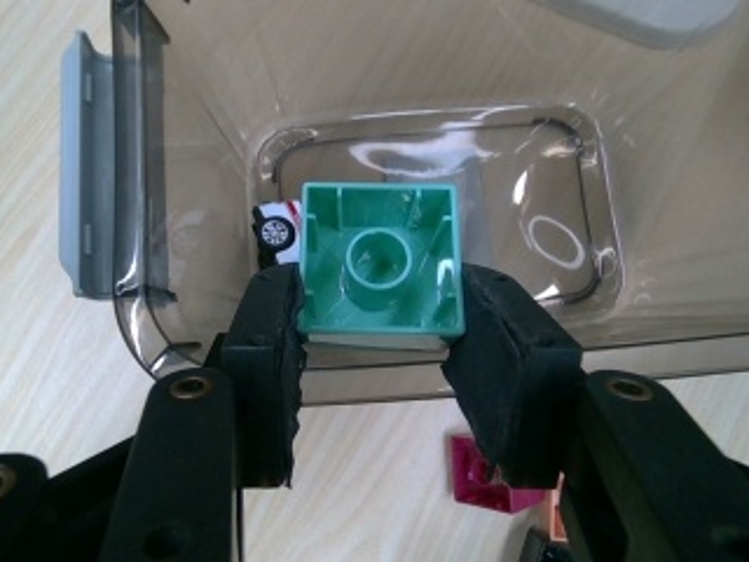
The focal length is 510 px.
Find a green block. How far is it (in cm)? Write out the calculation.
Location: (380, 256)
Edge pixels: (300, 261), (459, 261)
Size in the image = 459 - 300 = 159 px
Real size ≈ 3.4 cm
Depth = focal length · real size / size in the image = 510 · 3.4 / 159 = 10.9 cm
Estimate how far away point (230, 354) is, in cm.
7.5
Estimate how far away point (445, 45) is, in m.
0.294
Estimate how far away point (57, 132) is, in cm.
29.5
